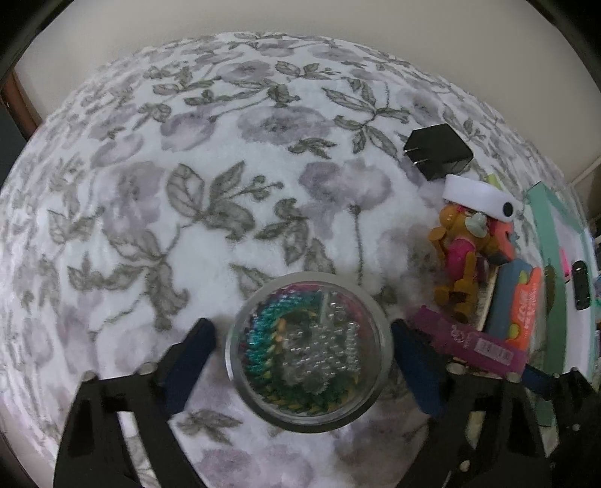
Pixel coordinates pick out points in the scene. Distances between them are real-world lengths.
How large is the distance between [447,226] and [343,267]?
8.0 centimetres

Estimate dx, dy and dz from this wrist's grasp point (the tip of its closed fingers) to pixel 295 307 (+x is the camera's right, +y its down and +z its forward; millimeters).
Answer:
(-2, -14, -36)

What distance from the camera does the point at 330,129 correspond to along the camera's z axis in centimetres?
16.8

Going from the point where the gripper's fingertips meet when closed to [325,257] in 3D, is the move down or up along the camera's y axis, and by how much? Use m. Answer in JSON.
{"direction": "up", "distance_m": 0.035}

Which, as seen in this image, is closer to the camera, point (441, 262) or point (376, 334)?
point (376, 334)

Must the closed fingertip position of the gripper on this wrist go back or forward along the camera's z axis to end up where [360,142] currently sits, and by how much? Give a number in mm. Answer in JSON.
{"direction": "forward", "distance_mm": 36}

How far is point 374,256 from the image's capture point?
0.444ft

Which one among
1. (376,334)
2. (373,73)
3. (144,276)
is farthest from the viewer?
(373,73)

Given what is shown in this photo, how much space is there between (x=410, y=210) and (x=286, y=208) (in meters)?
0.088

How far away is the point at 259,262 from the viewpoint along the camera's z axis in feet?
0.420

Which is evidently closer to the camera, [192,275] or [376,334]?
[376,334]

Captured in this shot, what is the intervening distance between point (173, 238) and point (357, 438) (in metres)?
0.162

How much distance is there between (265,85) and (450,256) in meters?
0.227

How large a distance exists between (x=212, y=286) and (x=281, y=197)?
69 mm

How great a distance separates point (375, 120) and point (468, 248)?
0.467ft

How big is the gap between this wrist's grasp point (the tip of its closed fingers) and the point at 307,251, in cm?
3.9

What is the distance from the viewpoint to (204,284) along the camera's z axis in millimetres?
121

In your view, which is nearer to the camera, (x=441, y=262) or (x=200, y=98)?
(x=441, y=262)

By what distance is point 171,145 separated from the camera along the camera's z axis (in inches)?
5.97

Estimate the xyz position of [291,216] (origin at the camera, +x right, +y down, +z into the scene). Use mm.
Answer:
(-5, -26, 139)

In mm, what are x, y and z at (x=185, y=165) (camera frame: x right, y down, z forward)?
(-84, -68, 145)

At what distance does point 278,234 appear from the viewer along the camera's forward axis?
0.134m

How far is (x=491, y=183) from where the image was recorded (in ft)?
0.528

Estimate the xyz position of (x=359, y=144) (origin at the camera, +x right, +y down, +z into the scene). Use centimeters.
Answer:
(4.8, -9.1, 16.5)

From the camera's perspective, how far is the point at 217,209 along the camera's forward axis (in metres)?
0.136

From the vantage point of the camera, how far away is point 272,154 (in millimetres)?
154

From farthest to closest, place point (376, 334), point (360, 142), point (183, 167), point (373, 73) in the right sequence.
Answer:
point (373, 73)
point (360, 142)
point (183, 167)
point (376, 334)
